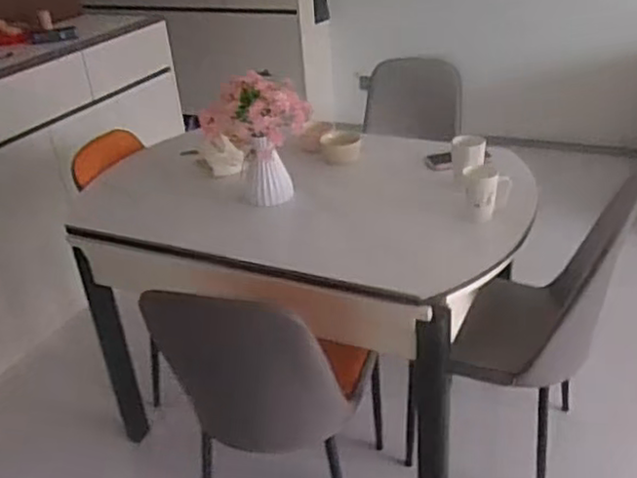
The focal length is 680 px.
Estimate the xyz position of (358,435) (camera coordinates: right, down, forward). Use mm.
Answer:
(111, 543, 1872)

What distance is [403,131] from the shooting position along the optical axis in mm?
2561

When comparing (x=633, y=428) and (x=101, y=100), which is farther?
(x=101, y=100)

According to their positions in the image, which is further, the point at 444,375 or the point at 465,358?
the point at 465,358

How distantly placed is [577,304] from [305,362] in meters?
0.629

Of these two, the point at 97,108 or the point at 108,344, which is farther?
the point at 97,108

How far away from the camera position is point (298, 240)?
1869mm

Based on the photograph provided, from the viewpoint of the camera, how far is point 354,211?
1847mm

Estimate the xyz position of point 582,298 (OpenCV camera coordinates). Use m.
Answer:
(0.595, 0.133, 1.506)

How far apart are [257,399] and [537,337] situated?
654 mm

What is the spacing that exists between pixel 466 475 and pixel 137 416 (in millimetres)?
1144

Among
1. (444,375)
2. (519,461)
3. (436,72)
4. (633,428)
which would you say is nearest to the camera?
(444,375)

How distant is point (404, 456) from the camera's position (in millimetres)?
1849

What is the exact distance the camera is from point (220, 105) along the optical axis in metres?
1.591

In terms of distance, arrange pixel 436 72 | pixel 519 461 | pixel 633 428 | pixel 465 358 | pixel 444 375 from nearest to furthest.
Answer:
pixel 444 375
pixel 465 358
pixel 633 428
pixel 519 461
pixel 436 72

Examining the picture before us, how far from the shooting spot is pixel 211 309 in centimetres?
137.3

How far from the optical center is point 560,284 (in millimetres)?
1868

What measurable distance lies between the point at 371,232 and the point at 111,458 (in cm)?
118.0

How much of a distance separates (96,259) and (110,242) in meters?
0.058

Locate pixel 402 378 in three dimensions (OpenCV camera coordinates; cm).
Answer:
(22.1, 36.6, 177.8)

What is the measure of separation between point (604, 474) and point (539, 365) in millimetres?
558

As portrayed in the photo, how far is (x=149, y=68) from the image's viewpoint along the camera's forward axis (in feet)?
9.057

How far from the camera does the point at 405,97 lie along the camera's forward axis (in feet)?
8.386
